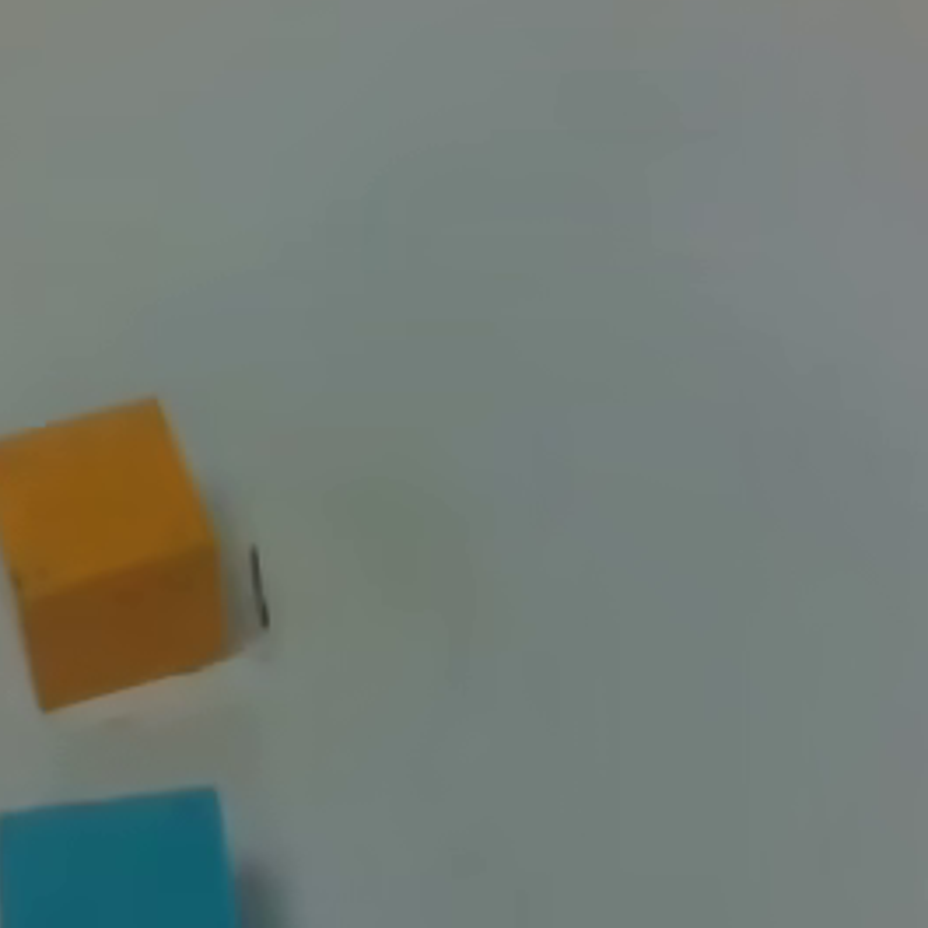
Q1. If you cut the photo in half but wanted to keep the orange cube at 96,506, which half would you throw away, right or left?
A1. Right

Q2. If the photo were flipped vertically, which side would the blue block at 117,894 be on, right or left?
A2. Left

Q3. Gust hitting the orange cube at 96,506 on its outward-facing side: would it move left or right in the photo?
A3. Right

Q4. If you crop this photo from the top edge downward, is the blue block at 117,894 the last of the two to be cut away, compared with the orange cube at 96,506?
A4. Yes

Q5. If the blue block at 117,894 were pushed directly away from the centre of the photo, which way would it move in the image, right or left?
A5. Left

